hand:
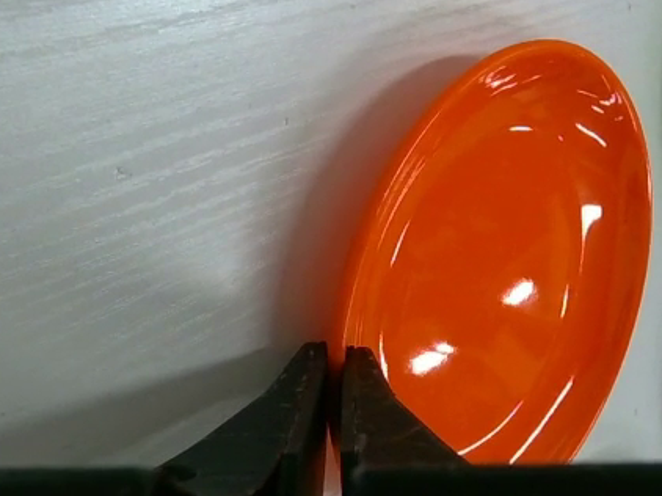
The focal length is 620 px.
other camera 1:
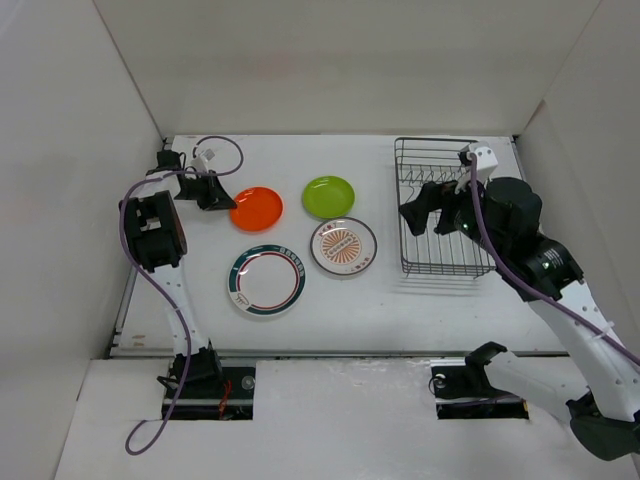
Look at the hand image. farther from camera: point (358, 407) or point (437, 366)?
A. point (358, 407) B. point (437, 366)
B
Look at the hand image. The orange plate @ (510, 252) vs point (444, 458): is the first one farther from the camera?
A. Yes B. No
A
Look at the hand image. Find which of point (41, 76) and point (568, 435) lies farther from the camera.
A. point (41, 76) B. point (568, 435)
B
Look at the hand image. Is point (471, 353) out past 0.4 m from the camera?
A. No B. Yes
A
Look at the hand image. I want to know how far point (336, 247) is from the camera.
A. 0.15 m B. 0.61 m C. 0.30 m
A
